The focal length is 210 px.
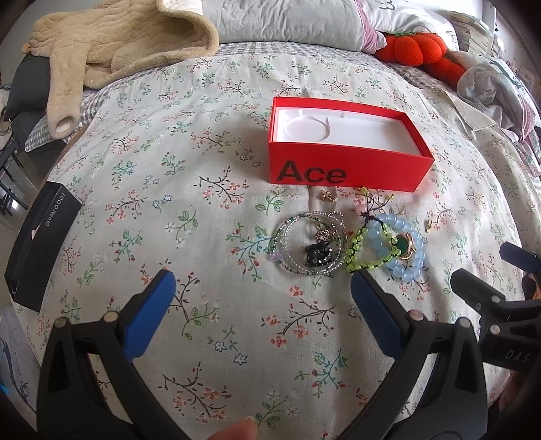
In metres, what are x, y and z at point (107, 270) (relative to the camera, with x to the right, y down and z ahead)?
(-0.155, 0.058, 0.162)

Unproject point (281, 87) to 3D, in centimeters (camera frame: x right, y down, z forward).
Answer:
(3.9, -25.1, 36.0)

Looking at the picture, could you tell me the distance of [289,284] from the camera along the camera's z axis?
16.4 centimetres

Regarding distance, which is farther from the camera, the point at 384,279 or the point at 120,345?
the point at 384,279

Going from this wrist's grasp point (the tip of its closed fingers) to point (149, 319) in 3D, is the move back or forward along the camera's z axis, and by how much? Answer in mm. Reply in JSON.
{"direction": "back", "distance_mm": 58}

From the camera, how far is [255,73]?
0.37 meters

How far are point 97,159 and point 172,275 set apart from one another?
0.30m

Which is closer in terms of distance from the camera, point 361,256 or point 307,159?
point 361,256

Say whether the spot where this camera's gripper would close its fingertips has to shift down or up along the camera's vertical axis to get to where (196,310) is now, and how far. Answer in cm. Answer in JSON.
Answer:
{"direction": "down", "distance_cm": 4.4}

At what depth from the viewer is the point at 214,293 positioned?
159 mm

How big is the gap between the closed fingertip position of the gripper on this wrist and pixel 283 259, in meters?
0.05

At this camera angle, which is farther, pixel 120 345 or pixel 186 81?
pixel 186 81

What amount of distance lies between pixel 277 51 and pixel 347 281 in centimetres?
52.1

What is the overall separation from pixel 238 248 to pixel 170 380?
13.2cm

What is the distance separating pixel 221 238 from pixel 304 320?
0.337 ft

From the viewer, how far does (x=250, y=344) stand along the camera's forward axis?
0.13 m

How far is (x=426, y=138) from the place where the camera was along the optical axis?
0.26m

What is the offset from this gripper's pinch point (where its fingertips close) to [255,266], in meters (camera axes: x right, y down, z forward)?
(-0.004, 0.011, 0.043)

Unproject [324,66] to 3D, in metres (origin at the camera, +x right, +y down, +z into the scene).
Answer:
(0.139, -0.326, 0.364)

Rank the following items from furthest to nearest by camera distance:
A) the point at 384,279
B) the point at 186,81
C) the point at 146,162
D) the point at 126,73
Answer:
1. the point at 126,73
2. the point at 186,81
3. the point at 146,162
4. the point at 384,279

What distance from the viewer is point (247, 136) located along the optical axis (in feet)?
0.85

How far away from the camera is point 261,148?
0.25 metres

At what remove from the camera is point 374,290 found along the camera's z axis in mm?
82

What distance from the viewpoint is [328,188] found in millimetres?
215

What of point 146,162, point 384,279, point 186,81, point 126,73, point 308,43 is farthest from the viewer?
point 308,43

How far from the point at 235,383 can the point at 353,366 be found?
0.09 meters

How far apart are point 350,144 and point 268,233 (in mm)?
128
